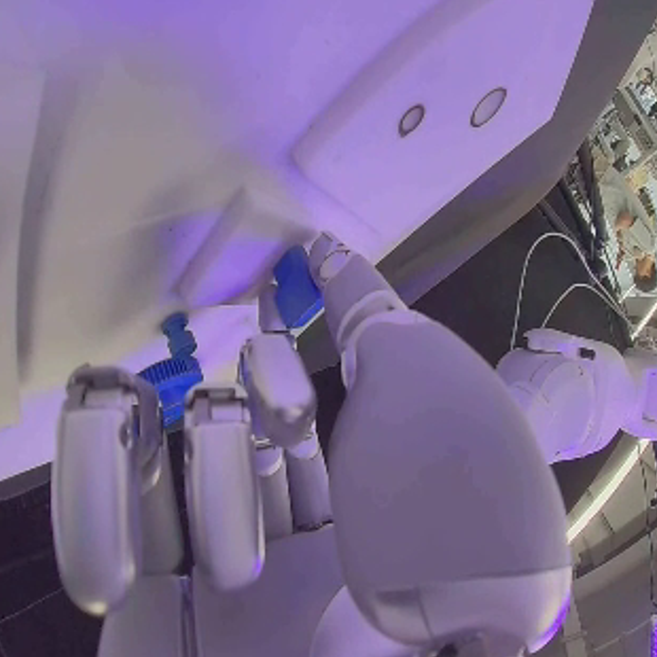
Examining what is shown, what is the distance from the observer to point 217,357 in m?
0.21

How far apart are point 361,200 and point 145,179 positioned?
0.09 m

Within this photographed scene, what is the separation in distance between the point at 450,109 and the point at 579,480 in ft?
4.94

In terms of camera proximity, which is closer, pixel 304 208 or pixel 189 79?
pixel 189 79

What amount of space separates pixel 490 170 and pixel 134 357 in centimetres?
27.1

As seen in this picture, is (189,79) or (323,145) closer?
(189,79)

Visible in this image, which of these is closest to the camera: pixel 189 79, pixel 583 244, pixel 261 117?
pixel 189 79

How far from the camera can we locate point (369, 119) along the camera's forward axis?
0.290 ft

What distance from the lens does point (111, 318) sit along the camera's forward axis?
0.318ft

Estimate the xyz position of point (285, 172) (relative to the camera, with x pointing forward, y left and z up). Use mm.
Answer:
(98, 16, 45)

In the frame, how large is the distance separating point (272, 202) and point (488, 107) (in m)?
0.11

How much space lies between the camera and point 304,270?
12.5 cm

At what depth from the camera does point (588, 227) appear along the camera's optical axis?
19.94 inches

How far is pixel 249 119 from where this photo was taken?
0.235 ft

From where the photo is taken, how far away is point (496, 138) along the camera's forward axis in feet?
0.49

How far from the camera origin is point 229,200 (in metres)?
0.09

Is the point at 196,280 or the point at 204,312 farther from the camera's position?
the point at 204,312

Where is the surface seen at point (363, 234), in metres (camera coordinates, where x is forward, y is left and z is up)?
(0.174, -0.022, 0.047)

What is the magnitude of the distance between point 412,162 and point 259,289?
90 millimetres

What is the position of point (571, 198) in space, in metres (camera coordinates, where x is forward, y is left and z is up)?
(0.541, -0.606, 0.280)

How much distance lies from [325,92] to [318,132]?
1.2 centimetres

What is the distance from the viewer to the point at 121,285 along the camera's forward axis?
89 mm

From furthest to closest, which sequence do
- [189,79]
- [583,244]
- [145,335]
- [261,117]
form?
[583,244] → [145,335] → [261,117] → [189,79]
